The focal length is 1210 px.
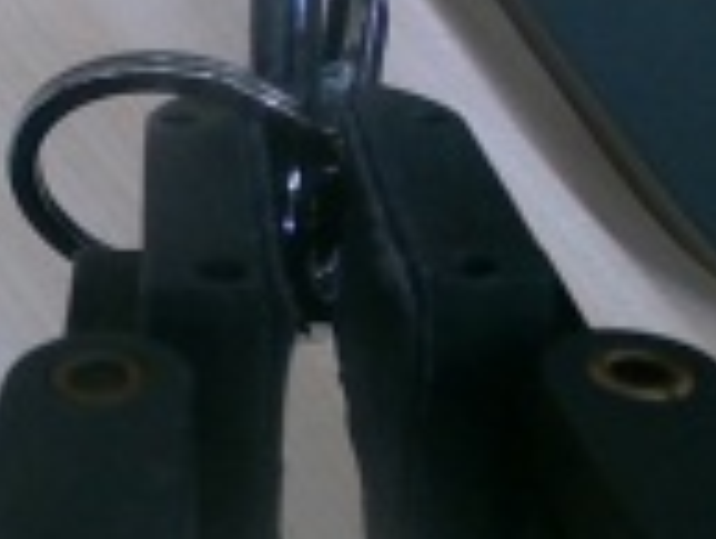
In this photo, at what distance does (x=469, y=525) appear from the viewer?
0.085 meters

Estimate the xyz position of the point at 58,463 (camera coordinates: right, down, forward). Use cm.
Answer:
(-1.6, 1.0, 6.5)

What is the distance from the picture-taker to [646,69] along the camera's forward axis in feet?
0.638

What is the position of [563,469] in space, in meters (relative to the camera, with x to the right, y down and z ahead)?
(0.011, 0.011, 0.074)

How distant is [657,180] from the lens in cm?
18.8

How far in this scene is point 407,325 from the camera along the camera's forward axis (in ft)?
0.272

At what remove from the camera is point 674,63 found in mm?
194

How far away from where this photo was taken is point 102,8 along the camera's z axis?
0.605ft

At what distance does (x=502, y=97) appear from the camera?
19.3 cm

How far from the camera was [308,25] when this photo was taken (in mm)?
130

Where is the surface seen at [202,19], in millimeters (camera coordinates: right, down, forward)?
(-25, -39, 186)

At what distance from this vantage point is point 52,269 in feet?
0.634
